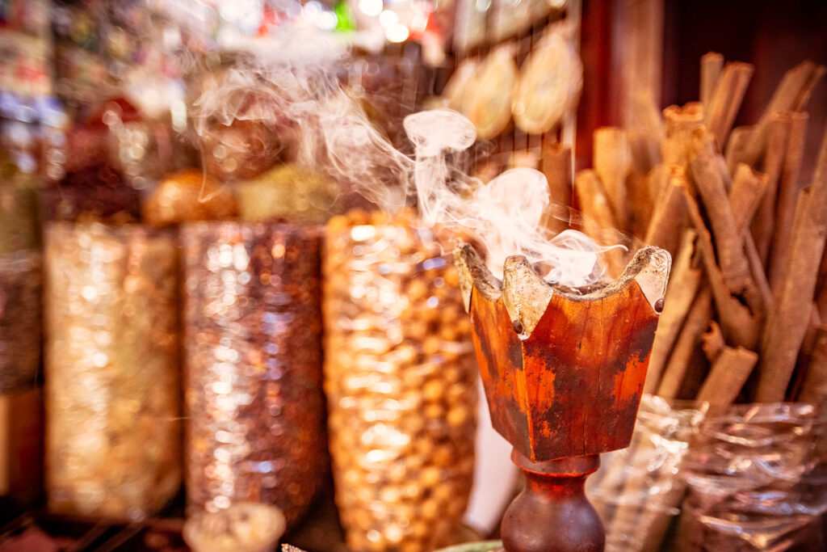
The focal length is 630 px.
From this vantage point, how far off is the red orange lacquered wood at [566, 372]? Report lengths in cm.
37.1 cm
width check, the red orange lacquered wood at [566, 372] vs 6 cm: is it wider
Yes or no?
yes
